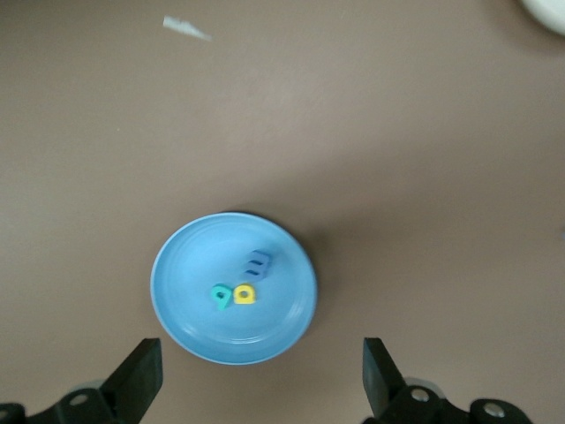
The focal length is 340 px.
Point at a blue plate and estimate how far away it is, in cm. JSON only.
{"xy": [208, 253], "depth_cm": 41.7}
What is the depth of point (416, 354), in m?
0.455
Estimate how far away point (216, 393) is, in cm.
46.8
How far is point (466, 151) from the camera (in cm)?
39.8
